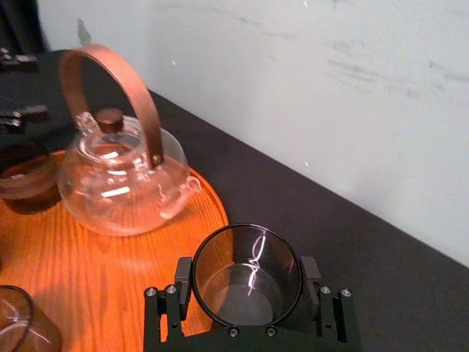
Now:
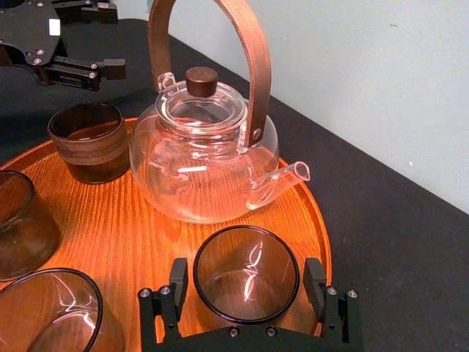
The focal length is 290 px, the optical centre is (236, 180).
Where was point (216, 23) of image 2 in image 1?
[140, 52]
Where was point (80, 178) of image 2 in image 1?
[18, 210]
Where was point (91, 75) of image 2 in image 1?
[16, 123]
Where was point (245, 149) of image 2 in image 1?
[152, 171]
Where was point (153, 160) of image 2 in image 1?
[79, 189]
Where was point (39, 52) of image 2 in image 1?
out of view
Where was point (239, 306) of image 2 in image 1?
hidden
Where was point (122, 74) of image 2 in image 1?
[45, 118]
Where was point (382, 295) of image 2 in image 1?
hidden
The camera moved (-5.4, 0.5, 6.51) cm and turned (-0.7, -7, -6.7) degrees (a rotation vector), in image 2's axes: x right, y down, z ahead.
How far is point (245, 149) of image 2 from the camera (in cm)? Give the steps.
In image 1: (152, 171)
Lens distortion: small
With the camera's turn undone = (152, 171) rotated by (0.7, 7, 6.7) degrees = (191, 160)
Shift in x = 191 - 245 = -54 px
Pixels from centre = 191 - 236 = -45 px
Depth = (focal length * move right - pixels from centre * move ahead) / shift = (290 * (-5.4) - (-45) * 6.51) / (-54) = (-1566 - (-292.95)) / (-54) = -1273.05 / (-54) = 23.6 cm
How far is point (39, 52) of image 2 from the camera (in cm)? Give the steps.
In image 1: out of view, so can't triangulate
Estimated depth ~ 24.8 cm
